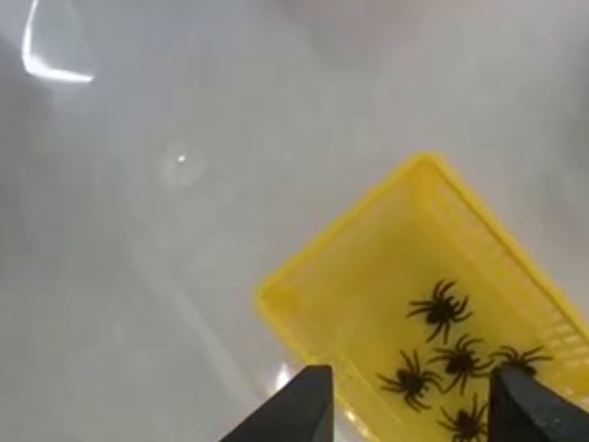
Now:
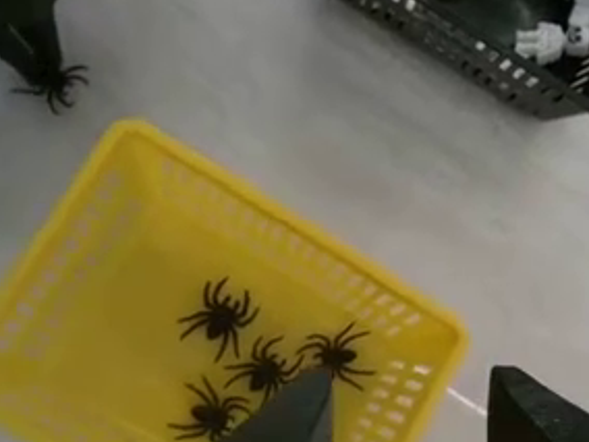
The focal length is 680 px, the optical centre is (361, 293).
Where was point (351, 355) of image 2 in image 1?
[532, 372]
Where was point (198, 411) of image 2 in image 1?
[401, 374]
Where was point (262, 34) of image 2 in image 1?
[540, 99]
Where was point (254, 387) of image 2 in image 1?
[448, 370]
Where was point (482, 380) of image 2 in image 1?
out of view
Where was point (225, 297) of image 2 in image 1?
[449, 296]
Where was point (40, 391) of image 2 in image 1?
[301, 321]
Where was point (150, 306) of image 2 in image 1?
[392, 285]
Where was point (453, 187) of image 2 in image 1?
out of view
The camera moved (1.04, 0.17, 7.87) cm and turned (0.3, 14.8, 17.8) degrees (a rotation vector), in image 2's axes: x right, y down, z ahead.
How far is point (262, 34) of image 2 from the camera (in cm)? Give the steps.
In image 1: (540, 99)
Lens distortion: small
With the camera's turn undone = (540, 99) rotated by (-0.3, -14.8, -17.8) degrees = (298, 89)
Parallax in y = 89 - 34 = 55 px
Pixels from centre = 89 - 293 = -204 px
Depth = (focal length * move down - pixels from centre * move ahead) / parallax = (680 * 0.17 - (-204) * 7.87) / 55 = (115.6 - (-1605.48)) / 55 = 1721.08 / 55 = 31.3 cm
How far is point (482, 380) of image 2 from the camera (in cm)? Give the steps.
In image 1: out of view, so can't triangulate
Depth ~ 31.6 cm
